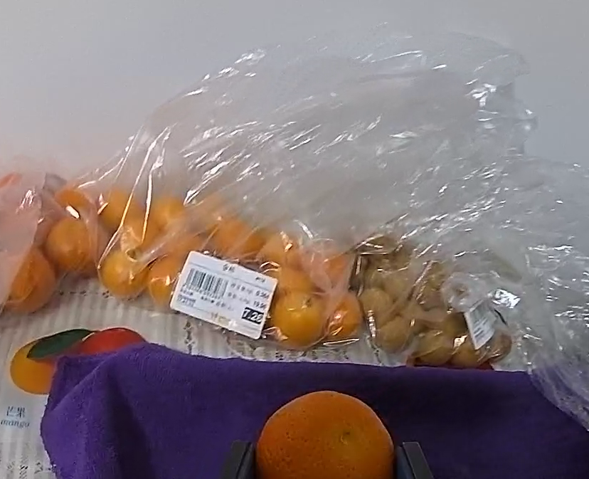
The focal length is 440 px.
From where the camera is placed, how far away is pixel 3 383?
19.1cm

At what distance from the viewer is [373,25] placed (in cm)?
28.1

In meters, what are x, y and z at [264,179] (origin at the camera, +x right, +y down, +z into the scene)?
(-0.019, -0.038, 0.273)

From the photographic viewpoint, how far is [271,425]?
107mm

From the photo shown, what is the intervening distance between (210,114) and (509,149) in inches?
8.06

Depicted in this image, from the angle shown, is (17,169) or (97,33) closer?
(97,33)

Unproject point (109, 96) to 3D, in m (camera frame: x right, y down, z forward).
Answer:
(-0.129, -0.107, 0.280)

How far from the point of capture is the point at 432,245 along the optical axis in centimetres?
28.5

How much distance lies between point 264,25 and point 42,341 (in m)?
0.240

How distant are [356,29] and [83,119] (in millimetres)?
199

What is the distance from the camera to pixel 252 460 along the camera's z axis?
0.338ft

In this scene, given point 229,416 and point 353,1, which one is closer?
point 229,416

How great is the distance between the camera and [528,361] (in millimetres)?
249

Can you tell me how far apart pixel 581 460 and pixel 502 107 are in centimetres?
26.8

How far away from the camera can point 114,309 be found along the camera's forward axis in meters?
0.254

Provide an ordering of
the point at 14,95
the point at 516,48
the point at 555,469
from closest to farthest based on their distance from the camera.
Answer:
the point at 555,469 < the point at 14,95 < the point at 516,48

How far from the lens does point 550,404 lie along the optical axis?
238 mm
